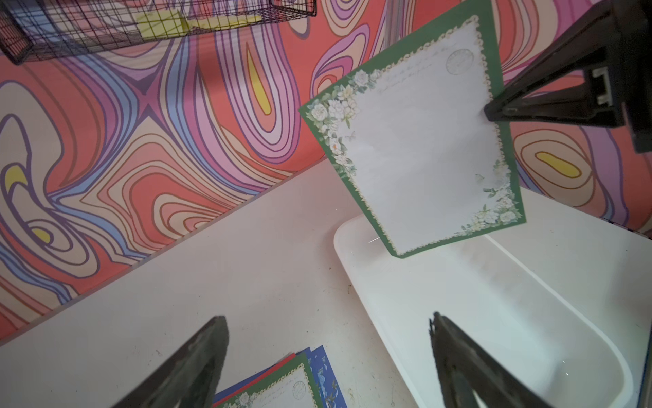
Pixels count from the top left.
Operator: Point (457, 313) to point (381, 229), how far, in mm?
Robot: approx 201 mm
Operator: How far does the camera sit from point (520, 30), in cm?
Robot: Close to 50 cm.
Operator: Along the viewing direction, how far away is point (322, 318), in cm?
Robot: Estimated at 39 cm.
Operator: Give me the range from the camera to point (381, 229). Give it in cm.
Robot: Somewhere near 32 cm.
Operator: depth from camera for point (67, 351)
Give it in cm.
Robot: Roughly 39 cm from the viewpoint.
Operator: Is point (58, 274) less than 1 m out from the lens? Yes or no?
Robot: yes
